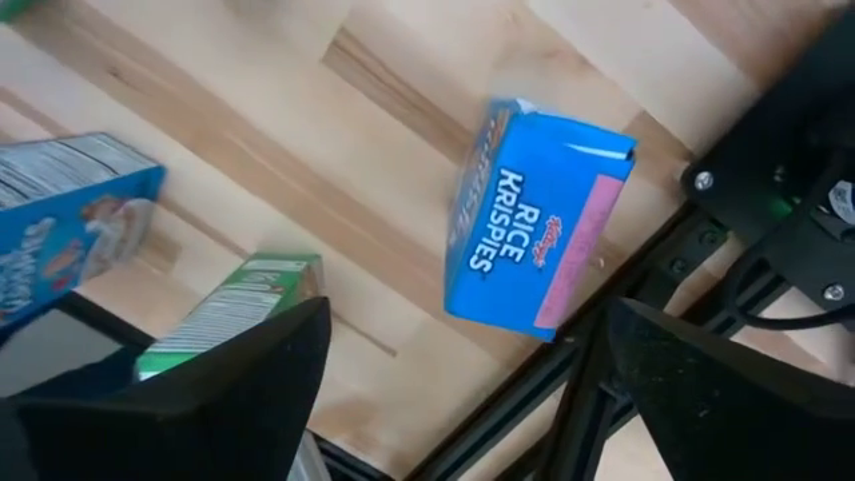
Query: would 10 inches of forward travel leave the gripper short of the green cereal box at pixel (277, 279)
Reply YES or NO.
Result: NO.
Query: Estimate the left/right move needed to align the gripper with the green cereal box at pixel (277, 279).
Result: Probably 3.8 inches left.
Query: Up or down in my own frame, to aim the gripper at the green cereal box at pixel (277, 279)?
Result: You'd move down.
